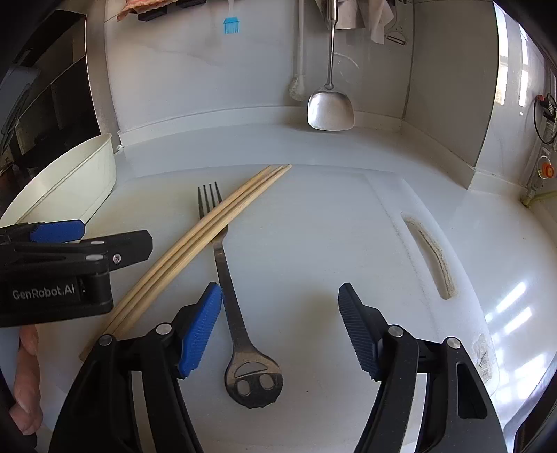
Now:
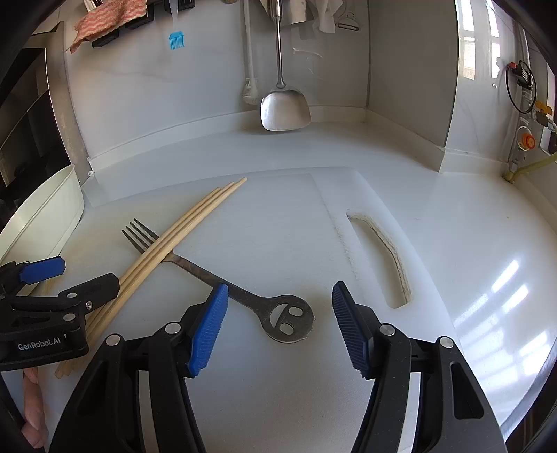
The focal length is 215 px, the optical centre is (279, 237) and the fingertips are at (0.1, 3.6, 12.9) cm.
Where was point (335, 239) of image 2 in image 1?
[395, 236]
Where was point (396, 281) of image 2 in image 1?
[440, 279]
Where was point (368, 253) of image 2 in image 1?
[421, 252]
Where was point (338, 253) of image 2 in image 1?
[398, 248]
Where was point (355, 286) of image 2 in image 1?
[415, 279]
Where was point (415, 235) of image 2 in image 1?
[454, 241]
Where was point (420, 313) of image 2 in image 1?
[460, 307]
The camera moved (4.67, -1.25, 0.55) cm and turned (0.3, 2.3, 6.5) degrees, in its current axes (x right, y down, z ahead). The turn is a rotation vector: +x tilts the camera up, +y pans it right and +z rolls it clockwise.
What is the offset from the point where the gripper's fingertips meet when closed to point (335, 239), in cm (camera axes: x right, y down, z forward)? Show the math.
Match in image 1: (395, 236)
Lens distortion: too large to triangulate
Estimated depth ≈ 16.1 cm
Right of the camera = (x - centre x) · depth / focal length = (335 - 279) · 16.1 / 215 = 4.2 cm
Down from the camera = (y - centre y) · depth / focal length = (239 - 237) · 16.1 / 215 = 0.1 cm
From the fingertips = (right, down, depth) - fingertips = (4.2, 0.1, 16.1) - (0.1, 3.6, 12.9) = (4.1, -3.5, 3.2) cm
If I closed now, would that point be between the fingertips? no
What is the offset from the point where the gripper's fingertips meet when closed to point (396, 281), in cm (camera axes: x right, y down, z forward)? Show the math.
Match in image 1: (440, 279)
Lens distortion: too large to triangulate
Estimated depth ≈ 13.1 cm
Right of the camera ≈ 8.1 cm
Down from the camera ≈ 3.0 cm
From the fingertips = (right, down, depth) - fingertips = (8.1, 3.0, 13.1) - (0.1, 3.6, 12.9) = (8.0, -0.6, 0.2) cm
If I closed now, would that point be between the fingertips? no
